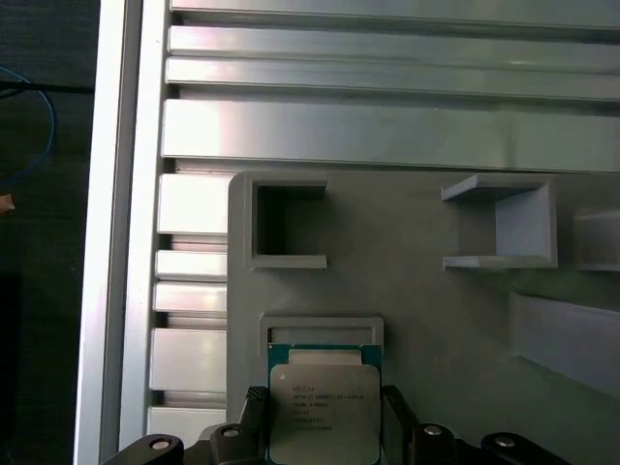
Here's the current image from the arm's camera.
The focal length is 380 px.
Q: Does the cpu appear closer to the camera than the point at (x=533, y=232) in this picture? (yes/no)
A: yes
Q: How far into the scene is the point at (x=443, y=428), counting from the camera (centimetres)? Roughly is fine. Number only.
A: 11
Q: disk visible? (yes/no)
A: no
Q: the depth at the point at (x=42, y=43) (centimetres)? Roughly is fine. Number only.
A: 106
